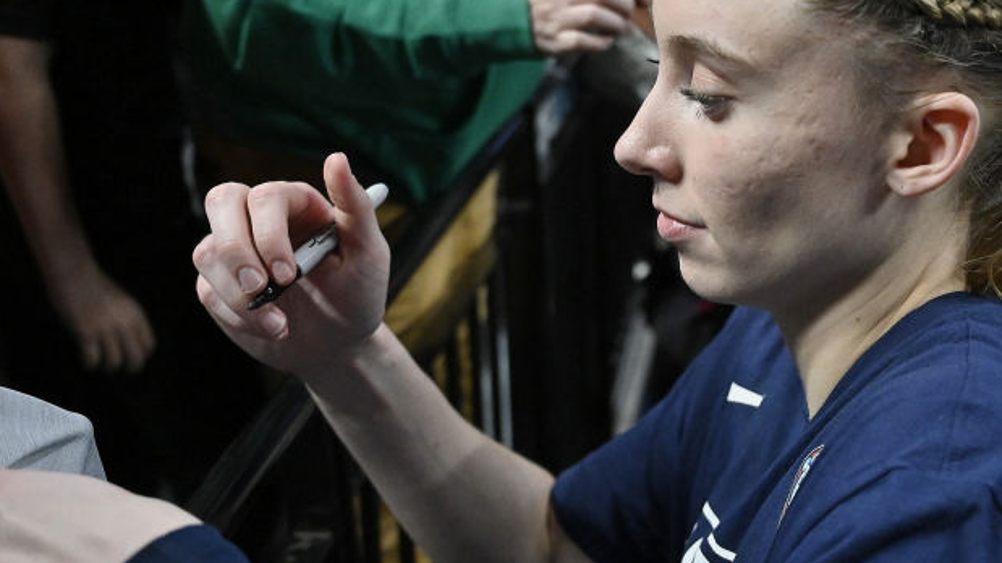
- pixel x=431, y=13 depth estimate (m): 1.571
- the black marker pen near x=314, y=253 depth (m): 1.123
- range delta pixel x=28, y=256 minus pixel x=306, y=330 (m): 0.405
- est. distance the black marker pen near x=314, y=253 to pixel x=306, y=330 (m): 0.080
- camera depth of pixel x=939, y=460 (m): 0.992
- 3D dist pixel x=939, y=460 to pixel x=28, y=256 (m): 0.958
